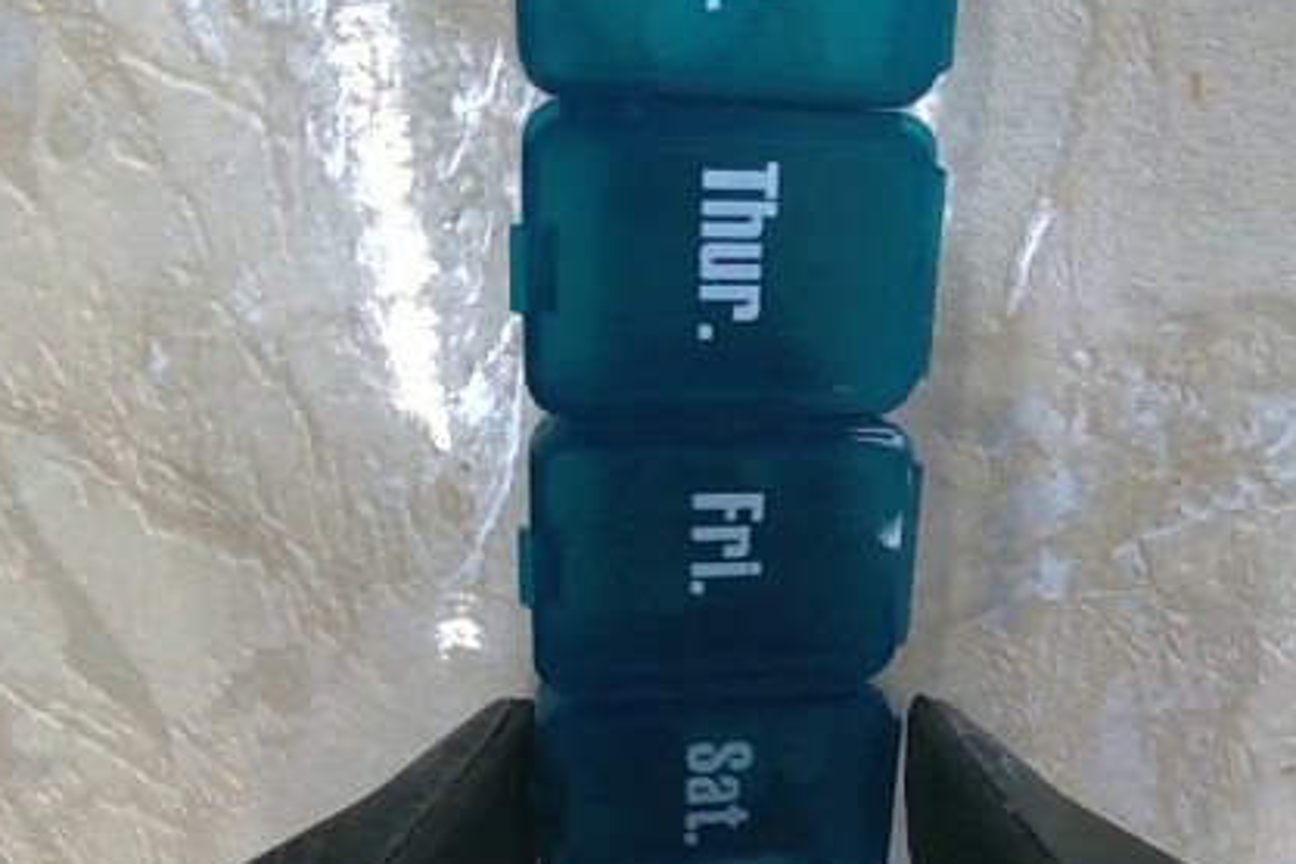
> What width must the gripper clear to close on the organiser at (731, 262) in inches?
approx. 1.1 inches
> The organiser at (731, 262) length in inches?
approx. 1.6 inches
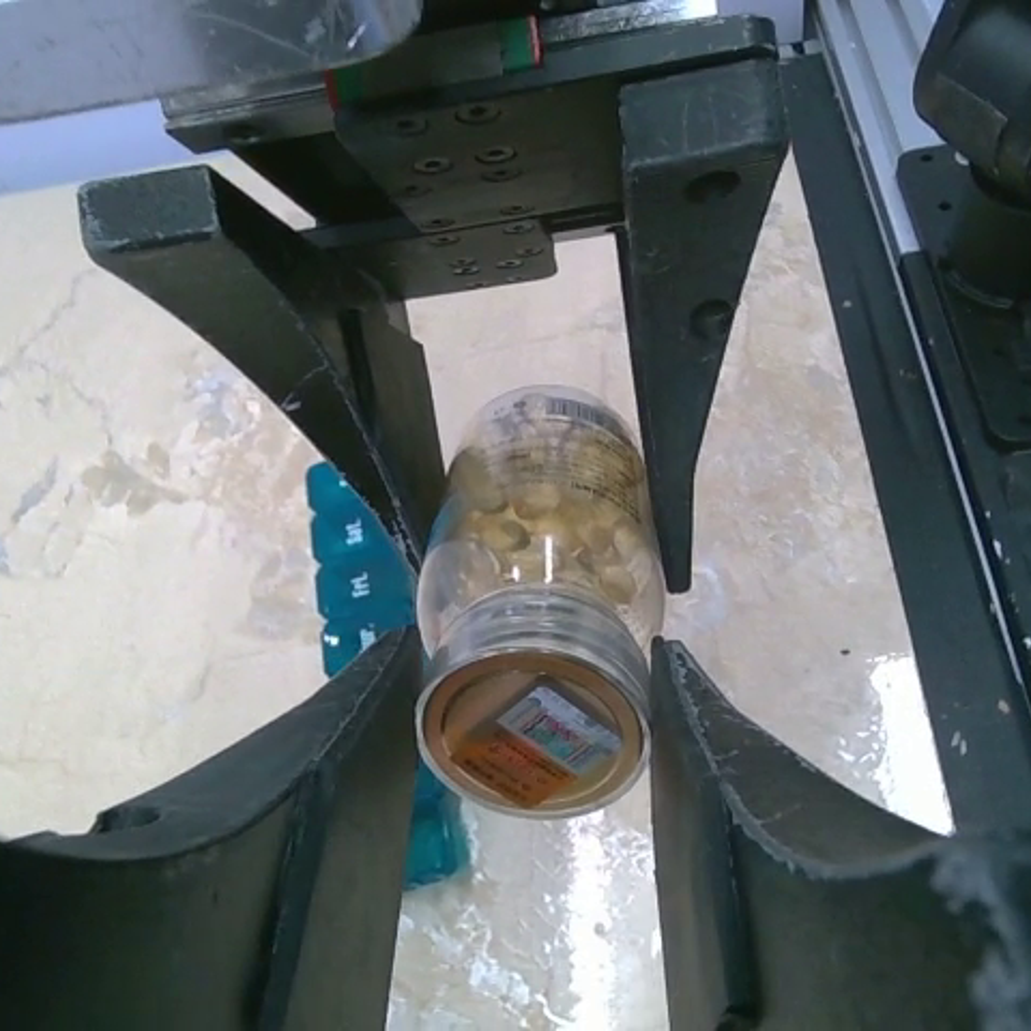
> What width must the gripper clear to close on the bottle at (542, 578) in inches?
approx. 1.9 inches
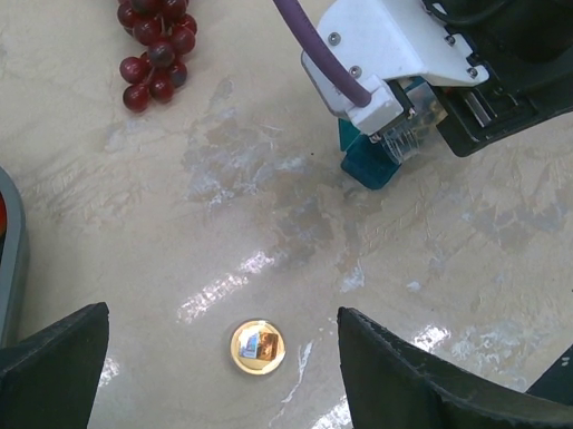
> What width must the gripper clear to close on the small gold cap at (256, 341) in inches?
approx. 1.4 inches
